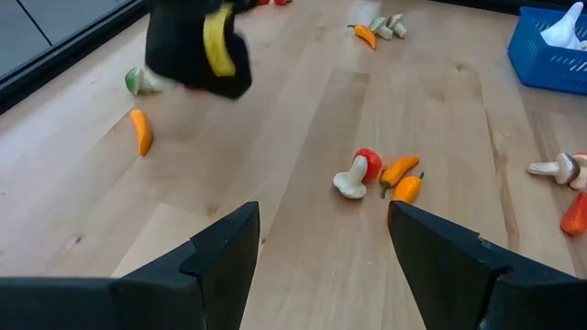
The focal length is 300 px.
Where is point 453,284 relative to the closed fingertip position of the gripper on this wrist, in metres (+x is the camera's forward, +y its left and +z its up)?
(-0.040, -0.027, -0.008)

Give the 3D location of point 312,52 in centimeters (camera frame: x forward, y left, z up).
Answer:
(40.5, -2.2, 15.8)

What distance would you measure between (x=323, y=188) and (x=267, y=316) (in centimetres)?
11.4

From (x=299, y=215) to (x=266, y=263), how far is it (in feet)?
0.156

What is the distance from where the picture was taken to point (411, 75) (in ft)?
1.259

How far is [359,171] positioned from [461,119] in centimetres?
17.0

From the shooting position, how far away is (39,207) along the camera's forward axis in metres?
0.235

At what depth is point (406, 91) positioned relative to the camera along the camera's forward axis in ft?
1.186

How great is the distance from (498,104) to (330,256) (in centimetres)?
29.2

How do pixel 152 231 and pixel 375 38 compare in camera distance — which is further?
pixel 375 38

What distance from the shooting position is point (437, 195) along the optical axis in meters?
0.265

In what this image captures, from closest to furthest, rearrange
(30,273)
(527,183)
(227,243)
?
(227,243), (30,273), (527,183)

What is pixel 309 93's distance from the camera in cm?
34.7

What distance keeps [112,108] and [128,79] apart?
0.036 m

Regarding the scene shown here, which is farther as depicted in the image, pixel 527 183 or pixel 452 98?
pixel 452 98

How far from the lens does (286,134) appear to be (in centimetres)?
30.3

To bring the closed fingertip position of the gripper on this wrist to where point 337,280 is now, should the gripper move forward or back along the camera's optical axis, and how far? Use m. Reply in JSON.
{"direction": "forward", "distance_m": 0.104}

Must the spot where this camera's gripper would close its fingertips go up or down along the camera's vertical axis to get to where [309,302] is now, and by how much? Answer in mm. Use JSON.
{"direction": "down", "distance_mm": 73}

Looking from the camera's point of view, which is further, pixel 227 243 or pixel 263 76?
pixel 263 76

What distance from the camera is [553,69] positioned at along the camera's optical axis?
1.165 feet

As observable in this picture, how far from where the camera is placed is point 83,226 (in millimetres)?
227

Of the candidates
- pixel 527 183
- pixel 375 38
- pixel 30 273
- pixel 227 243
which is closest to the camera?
pixel 227 243

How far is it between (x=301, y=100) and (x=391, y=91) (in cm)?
11.2

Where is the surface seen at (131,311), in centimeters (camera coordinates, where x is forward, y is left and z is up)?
(4.0, 2.2, -1.9)

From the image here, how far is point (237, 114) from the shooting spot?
12.53 inches

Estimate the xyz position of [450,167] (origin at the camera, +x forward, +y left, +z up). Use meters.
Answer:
(0.287, -0.150, 0.001)

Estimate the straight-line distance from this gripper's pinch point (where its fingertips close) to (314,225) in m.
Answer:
0.133
